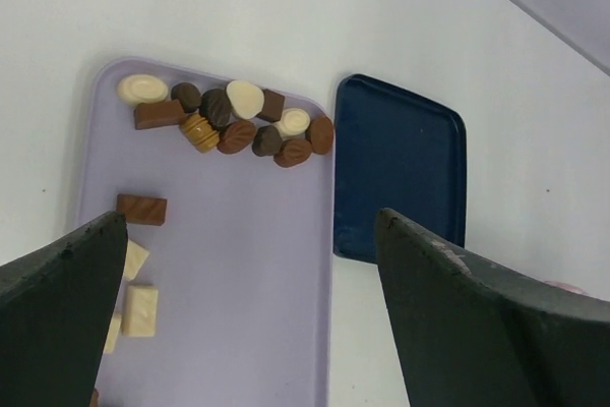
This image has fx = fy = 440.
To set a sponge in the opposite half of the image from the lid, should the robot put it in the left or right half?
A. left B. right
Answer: A
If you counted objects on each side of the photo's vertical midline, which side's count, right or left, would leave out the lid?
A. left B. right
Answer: A
